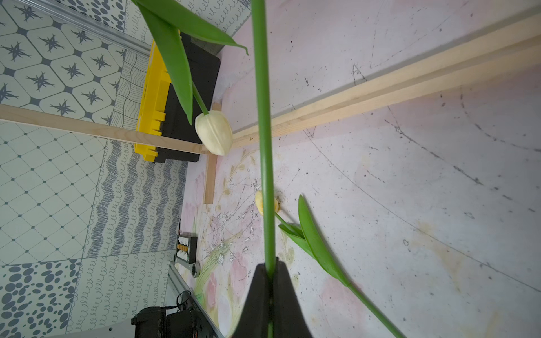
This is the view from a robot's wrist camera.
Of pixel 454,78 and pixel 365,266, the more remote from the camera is pixel 365,266.
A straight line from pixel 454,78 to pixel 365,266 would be 17.7 cm long.
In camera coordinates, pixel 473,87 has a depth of 15.6 cm.
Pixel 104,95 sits 63.1 cm from the camera.
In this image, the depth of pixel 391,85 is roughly 16.4 cm.
